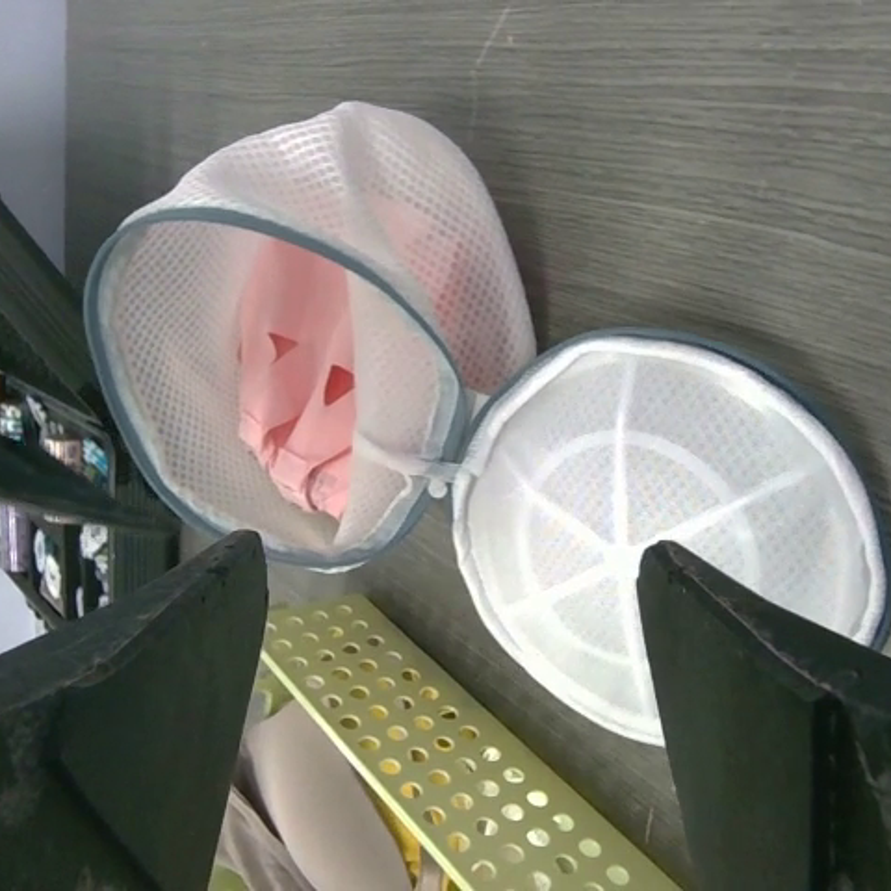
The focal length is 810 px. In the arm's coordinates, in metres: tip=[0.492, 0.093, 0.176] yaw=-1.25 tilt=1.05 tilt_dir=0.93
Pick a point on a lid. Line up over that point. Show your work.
Lid: at (648, 444)
Spot straight below the gripper: (784, 484)
Error right in the image ≈ -0.043 m
Error up in the image ≈ 0.011 m
Image right, in the arm's axes = (cos(yaw), sin(yaw)) = (cos(-1.25), sin(-1.25)) = (0.315, -0.949)
Image up, in the arm's axes = (-sin(yaw), cos(yaw)) = (0.949, 0.315)
Move = error right × image right + error up × image up = -0.043 × (0.315, -0.949) + 0.011 × (0.949, 0.315) = (-0.003, 0.044) m
New position = tip + move = (0.492, 0.093) + (-0.003, 0.044) = (0.489, 0.137) m
Length of the move = √((-0.003)² + 0.044²) = 0.044 m
Already lined up (within 0.02 m)? 0.044 ≥ 0.02, so no
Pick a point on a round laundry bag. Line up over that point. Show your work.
Round laundry bag: at (212, 323)
Spot straight below the gripper: (784, 484)
Error right in the image ≈ -0.245 m
Error up in the image ≈ 0.060 m
Image right, in the arm's axes = (cos(yaw), sin(yaw)) = (cos(-1.25), sin(-1.25)) = (0.315, -0.949)
Image up, in the arm's axes = (-sin(yaw), cos(yaw)) = (0.949, 0.315)
Move = error right × image right + error up × image up = -0.245 × (0.315, -0.949) + 0.060 × (0.949, 0.315) = (-0.020, 0.251) m
New position = tip + move = (0.492, 0.093) + (-0.020, 0.251) = (0.472, 0.344) m
Length of the move = √((-0.020)² + 0.251²) = 0.252 m
Already lined up (within 0.02 m)? 0.252 ≥ 0.02, so no
